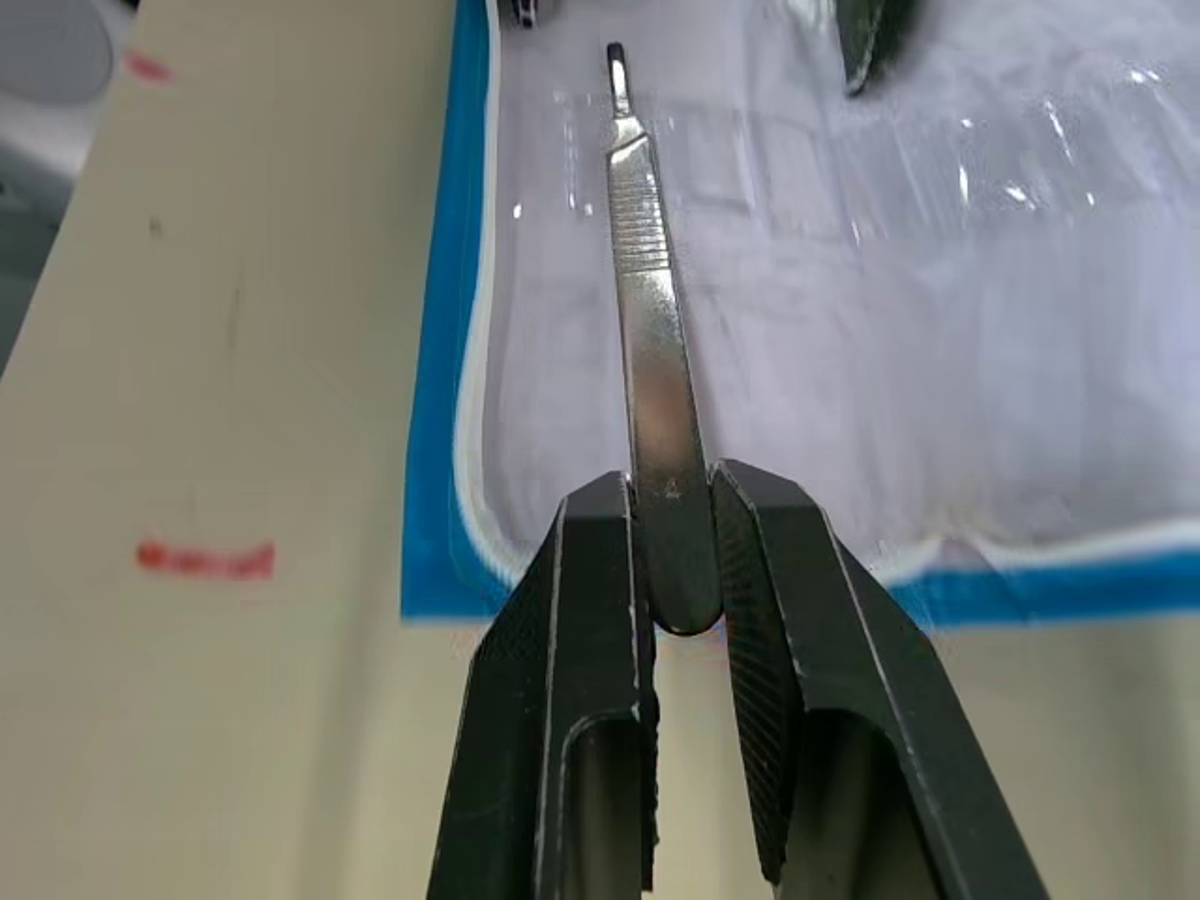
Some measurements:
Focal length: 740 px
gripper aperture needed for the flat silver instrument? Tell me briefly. A grasp on the flat silver instrument requires a jaw opening of about 1.0 cm.
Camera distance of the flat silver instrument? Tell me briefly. In this image, the depth of the flat silver instrument is roughly 12.2 cm.
